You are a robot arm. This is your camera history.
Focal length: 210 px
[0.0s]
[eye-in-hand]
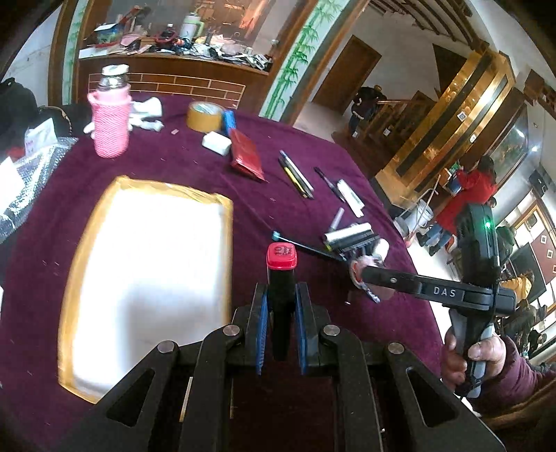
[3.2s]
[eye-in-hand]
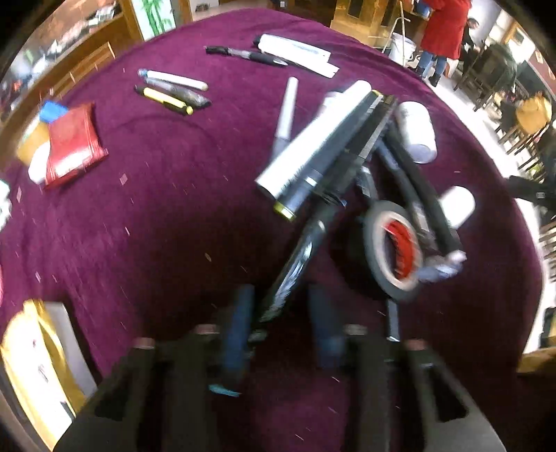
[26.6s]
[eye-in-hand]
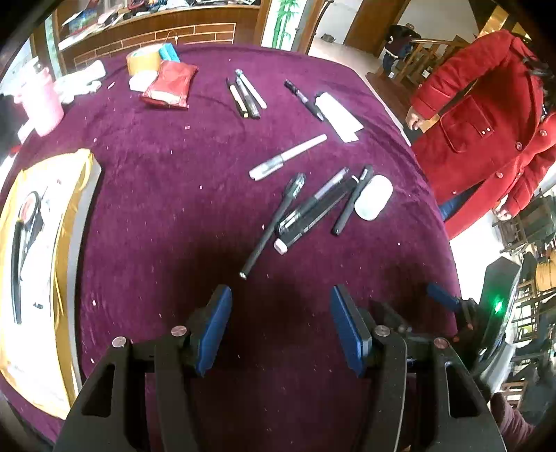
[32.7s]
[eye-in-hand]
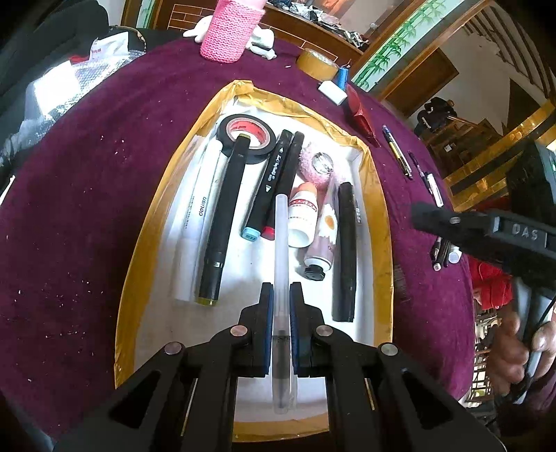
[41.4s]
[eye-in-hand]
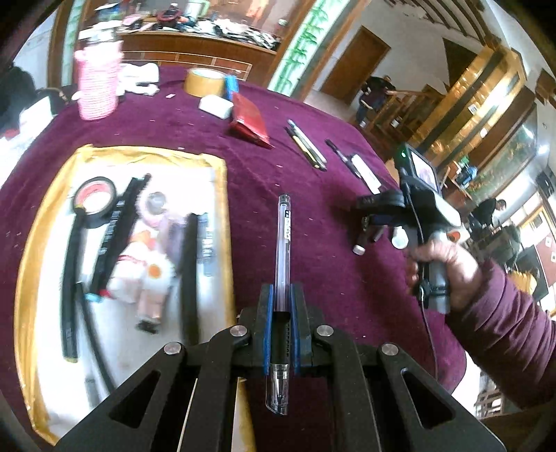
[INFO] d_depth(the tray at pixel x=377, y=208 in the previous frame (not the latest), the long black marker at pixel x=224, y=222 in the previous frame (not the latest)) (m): 0.06
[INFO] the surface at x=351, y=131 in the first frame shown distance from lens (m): 3.04
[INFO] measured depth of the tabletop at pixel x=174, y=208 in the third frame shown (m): 0.20
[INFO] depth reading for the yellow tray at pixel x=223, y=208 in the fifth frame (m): 0.19
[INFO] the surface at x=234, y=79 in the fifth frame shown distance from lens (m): 0.39
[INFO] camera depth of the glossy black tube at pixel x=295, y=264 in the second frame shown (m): 0.12
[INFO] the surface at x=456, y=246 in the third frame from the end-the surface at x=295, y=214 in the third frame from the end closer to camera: surface at x=295, y=214 in the third frame from the end
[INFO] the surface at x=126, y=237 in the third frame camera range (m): 0.18
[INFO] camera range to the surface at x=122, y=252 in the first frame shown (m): 0.23
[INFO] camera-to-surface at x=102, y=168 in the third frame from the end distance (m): 0.20
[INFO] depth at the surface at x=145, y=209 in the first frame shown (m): 0.27
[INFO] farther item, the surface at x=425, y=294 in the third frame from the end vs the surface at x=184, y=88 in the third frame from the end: surface at x=184, y=88 in the third frame from the end
